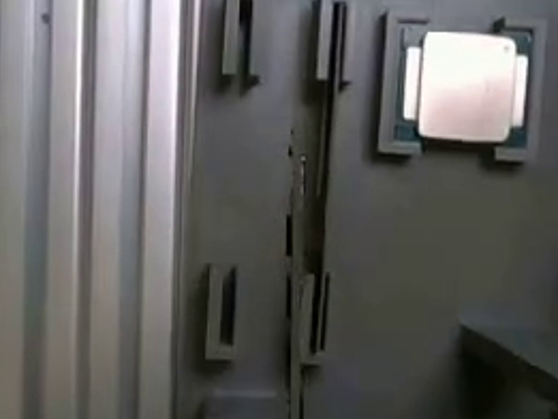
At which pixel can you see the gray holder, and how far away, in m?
[394,317], 0.353 m

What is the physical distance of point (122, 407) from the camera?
34.9cm

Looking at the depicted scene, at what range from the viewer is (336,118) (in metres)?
0.347

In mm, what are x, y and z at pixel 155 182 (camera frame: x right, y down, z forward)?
(-52, -11, 349)

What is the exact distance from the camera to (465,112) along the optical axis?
34.0 cm

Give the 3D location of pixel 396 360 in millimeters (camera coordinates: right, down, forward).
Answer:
(49, 63, 354)

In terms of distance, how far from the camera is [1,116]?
13.47 inches

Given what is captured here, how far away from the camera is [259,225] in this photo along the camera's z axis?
0.347 meters

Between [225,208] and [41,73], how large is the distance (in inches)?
3.76

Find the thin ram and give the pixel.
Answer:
[296, 291]

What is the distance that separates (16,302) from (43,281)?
0.015 m

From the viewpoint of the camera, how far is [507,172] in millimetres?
357

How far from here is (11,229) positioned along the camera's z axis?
343 millimetres

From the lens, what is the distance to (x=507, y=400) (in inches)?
14.17

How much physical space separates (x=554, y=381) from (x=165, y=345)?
15.8cm
